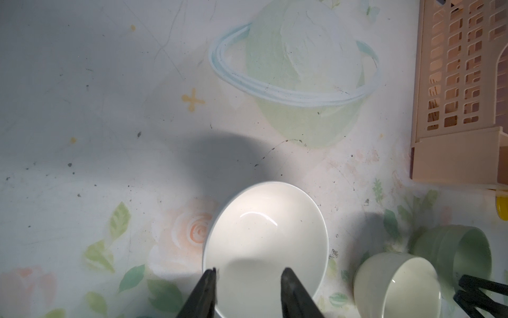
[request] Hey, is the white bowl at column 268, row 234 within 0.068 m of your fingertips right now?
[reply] no
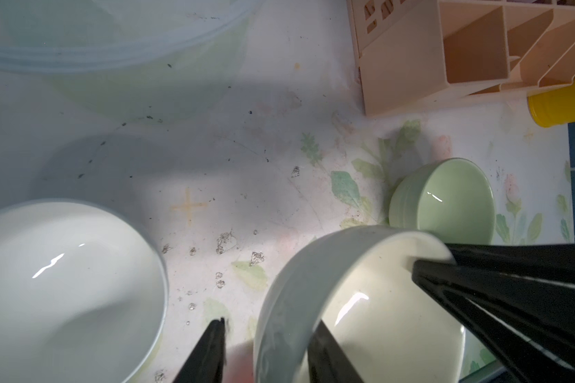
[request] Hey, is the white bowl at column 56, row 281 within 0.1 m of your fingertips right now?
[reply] no
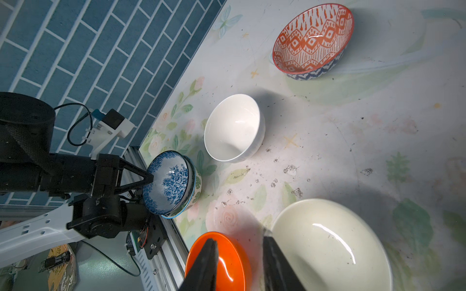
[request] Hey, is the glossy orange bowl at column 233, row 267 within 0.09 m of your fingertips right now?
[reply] no
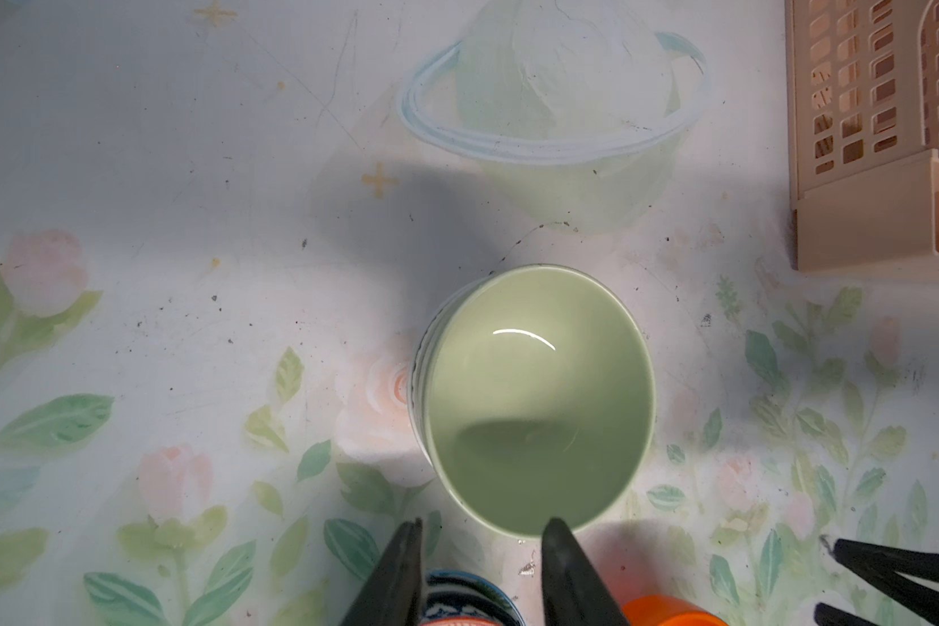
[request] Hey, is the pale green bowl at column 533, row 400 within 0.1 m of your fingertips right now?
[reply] no
